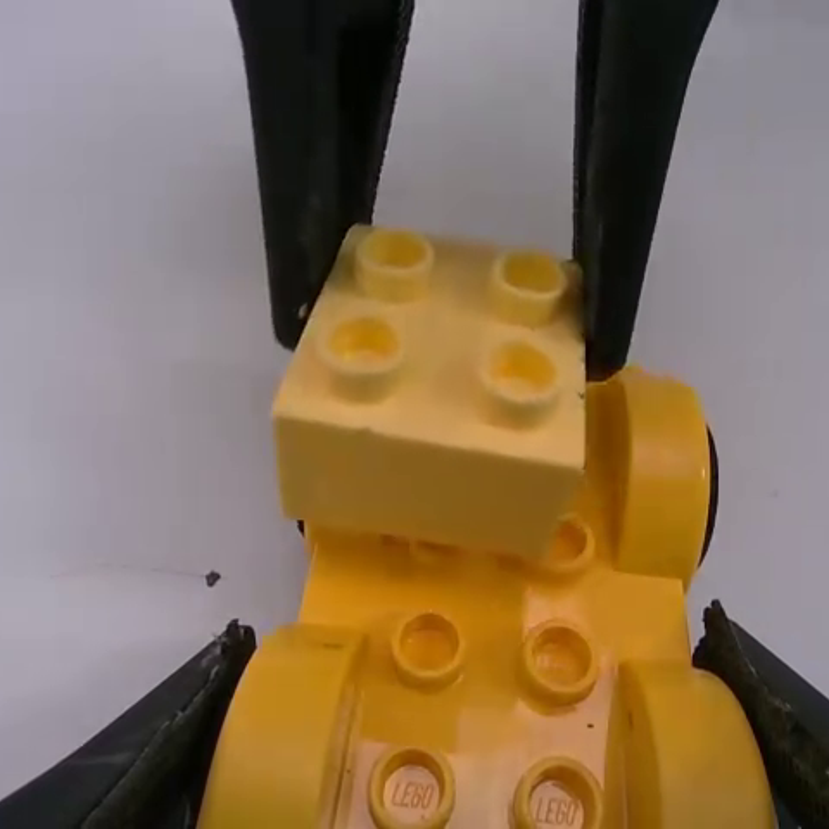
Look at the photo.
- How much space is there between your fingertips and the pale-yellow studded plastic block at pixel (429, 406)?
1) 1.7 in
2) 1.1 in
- 1
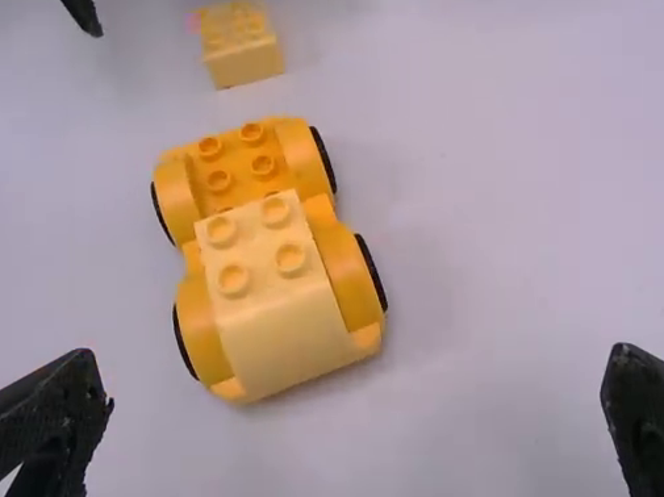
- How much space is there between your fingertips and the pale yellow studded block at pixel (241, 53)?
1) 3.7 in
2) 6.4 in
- 2
